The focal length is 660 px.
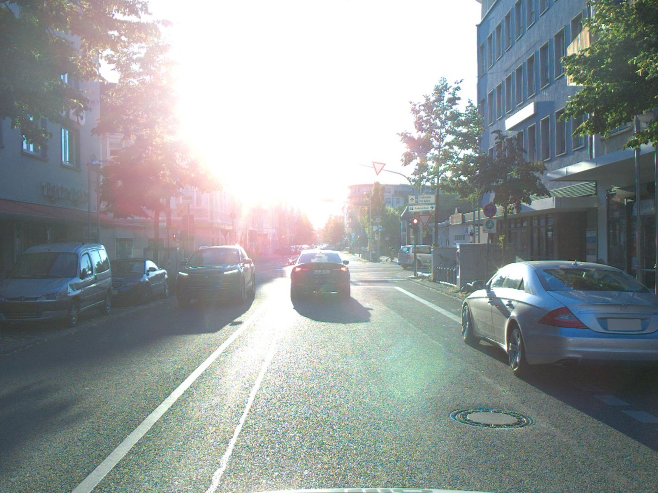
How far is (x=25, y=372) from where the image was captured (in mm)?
8859

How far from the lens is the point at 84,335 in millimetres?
12923

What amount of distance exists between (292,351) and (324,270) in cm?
1035

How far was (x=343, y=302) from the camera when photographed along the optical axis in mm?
18922

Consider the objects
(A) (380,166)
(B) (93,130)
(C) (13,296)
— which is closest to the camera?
(C) (13,296)

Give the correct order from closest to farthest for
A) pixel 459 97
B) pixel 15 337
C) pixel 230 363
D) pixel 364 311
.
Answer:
1. pixel 230 363
2. pixel 15 337
3. pixel 364 311
4. pixel 459 97

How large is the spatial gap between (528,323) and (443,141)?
23514mm

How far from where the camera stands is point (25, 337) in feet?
40.8

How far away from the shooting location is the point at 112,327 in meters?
14.1

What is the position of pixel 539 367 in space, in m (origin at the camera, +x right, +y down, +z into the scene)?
(2.71, 1.48, 8.49)

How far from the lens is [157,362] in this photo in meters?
9.16

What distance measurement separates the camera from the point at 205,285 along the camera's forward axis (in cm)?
1850

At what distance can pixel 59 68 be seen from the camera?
1028cm

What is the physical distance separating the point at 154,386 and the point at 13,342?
5827mm

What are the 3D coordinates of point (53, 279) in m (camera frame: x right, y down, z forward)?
(-5.85, 0.67, 14.27)

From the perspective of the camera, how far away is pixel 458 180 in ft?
106

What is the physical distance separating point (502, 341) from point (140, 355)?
5321 millimetres

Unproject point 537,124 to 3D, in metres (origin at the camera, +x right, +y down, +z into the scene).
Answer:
(9.41, -5.27, 29.75)

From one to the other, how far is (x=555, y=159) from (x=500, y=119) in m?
8.61

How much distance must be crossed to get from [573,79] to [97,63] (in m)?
8.08

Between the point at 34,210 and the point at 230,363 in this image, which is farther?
the point at 34,210

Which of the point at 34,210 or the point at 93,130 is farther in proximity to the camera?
the point at 93,130

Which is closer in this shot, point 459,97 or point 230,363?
point 230,363
